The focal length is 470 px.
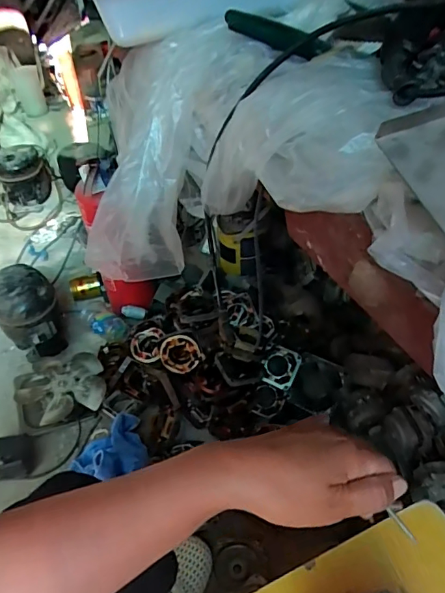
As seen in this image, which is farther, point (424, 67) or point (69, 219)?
point (69, 219)

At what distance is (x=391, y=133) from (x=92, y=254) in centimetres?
47.1

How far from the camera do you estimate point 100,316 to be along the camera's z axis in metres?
1.154

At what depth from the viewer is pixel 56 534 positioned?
31.3cm

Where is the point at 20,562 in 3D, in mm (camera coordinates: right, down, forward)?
(-135, 178, 311)

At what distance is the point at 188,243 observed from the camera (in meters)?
1.448

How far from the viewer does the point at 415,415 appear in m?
0.879

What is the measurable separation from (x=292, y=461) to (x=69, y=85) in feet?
7.363

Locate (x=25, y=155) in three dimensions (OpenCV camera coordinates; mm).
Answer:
(-638, -456, 1510)

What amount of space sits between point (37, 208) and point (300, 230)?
1328 millimetres

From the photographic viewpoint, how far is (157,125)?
597mm

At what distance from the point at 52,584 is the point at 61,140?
7.267 feet

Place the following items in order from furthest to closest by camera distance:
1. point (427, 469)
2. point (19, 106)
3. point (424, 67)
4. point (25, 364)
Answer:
point (19, 106), point (25, 364), point (427, 469), point (424, 67)

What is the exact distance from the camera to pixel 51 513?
1.060 ft

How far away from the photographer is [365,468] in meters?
0.325

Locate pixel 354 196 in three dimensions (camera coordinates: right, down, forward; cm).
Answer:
(9.8, -7.5, 34.6)

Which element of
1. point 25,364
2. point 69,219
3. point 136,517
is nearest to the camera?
point 136,517

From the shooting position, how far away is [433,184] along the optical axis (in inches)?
10.99

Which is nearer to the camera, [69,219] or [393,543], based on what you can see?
[393,543]

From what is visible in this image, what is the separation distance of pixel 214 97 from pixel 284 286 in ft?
2.372

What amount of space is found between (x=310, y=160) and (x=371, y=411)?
0.640 meters

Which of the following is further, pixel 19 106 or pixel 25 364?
pixel 19 106

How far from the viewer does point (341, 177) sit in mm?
354
